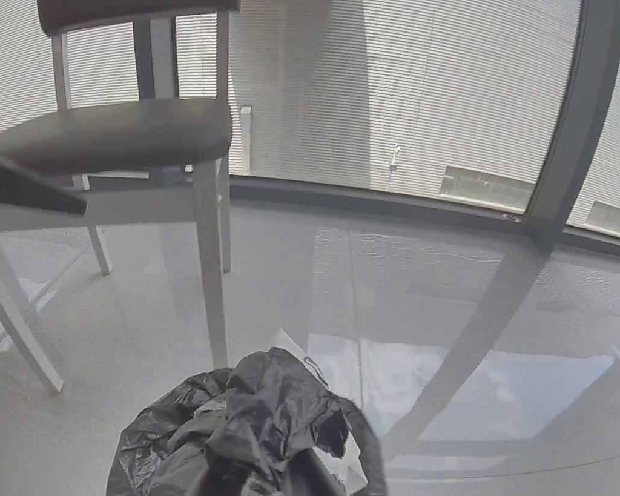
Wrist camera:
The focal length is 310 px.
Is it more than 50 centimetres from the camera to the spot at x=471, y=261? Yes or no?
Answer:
Yes.
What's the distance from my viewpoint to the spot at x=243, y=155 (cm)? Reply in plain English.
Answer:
The depth of the spot at x=243, y=155 is 113.0 centimetres.
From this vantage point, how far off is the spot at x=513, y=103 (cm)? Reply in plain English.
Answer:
Seen from the camera, the spot at x=513, y=103 lies at a depth of 98.8 centimetres.
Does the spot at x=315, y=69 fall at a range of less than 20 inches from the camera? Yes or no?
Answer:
No.
